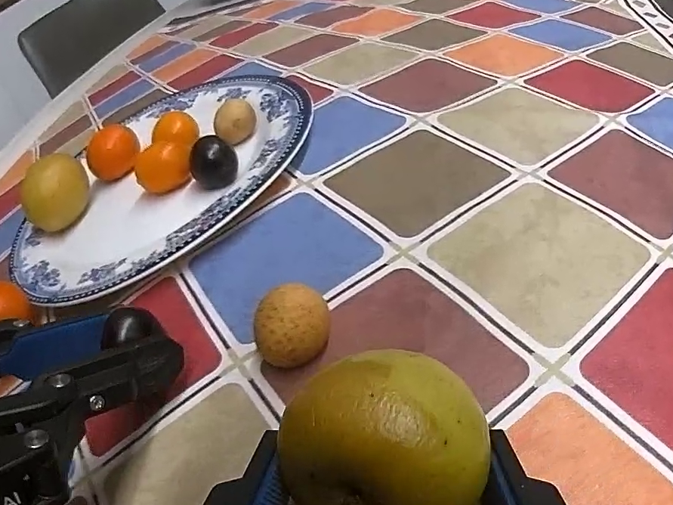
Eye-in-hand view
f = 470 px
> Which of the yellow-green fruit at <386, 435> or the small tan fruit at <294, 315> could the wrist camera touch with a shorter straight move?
The yellow-green fruit
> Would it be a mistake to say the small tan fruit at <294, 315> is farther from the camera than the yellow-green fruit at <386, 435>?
No
